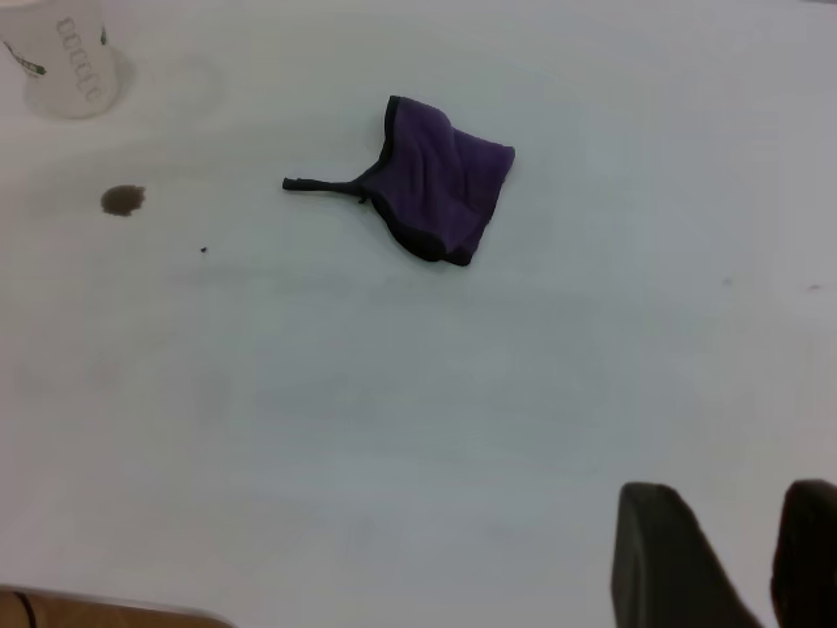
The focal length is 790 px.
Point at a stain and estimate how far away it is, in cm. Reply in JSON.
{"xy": [120, 199], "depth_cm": 61.6}
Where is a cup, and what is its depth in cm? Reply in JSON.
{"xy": [56, 38], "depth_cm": 60.2}
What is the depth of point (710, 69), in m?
0.69
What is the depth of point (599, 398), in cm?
52.4
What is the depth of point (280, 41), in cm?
71.1
